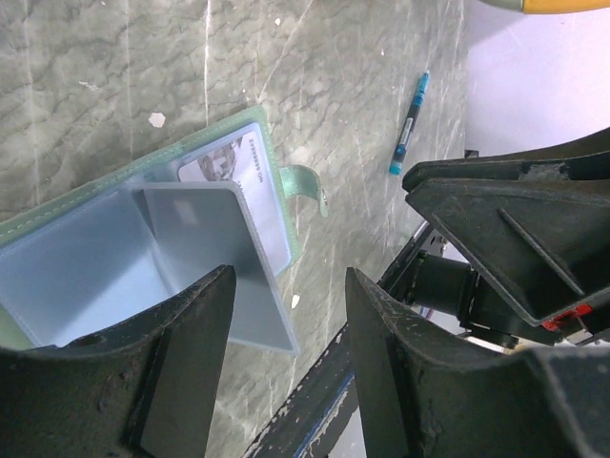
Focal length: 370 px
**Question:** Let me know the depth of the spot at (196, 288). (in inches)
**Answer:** Looks like 4.6 inches.

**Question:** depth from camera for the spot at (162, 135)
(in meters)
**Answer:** Maybe 0.167 meters.

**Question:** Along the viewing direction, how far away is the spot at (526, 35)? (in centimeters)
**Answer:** It's roughly 49.9 centimeters from the lens.

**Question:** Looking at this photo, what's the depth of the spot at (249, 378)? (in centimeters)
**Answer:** About 24.7 centimeters.

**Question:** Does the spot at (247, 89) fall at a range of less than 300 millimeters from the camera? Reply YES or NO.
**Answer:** YES

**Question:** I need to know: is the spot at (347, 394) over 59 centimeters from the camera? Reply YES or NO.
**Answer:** NO

